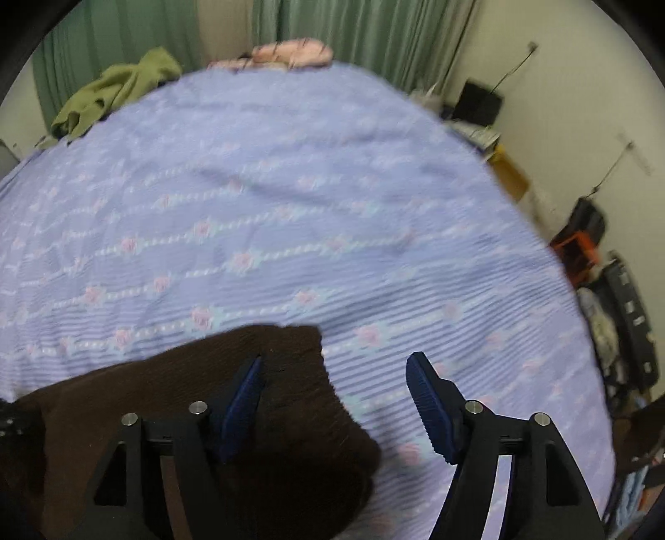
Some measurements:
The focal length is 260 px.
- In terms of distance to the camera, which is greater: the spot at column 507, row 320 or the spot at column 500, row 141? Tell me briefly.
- The spot at column 500, row 141 is further away.
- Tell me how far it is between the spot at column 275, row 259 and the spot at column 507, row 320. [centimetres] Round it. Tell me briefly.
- About 25 cm, straight-line.
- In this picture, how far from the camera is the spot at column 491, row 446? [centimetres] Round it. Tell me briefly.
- 5 cm from the camera.
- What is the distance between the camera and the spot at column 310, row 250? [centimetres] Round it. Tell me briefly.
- That's 23 cm.
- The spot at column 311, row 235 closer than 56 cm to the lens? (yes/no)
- yes
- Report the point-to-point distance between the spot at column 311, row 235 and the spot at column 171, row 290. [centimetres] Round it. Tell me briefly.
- Just about 14 cm.
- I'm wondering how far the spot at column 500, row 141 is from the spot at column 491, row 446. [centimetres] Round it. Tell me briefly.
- It comes to 227 cm.
